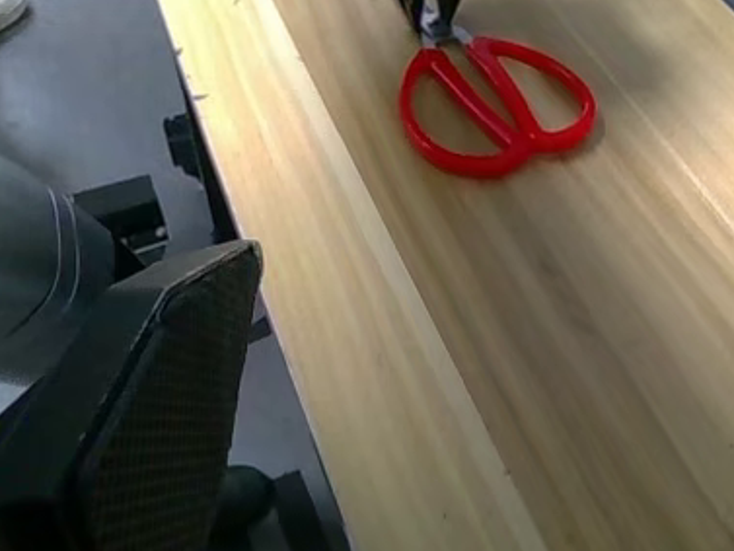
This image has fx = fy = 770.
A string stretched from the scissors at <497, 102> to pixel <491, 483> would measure 182 mm.
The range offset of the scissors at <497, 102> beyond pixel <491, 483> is 105 mm.
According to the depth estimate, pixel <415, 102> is 349 mm from the camera.
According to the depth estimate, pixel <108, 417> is 67 mm from the camera.
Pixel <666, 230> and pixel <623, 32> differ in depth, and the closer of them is pixel <666, 230>.
